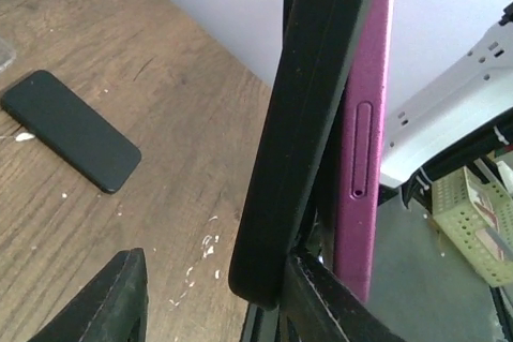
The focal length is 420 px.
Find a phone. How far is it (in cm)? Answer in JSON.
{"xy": [39, 102], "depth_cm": 42.8}
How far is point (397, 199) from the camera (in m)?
0.812
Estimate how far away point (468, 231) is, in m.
0.815
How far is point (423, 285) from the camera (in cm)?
68.7
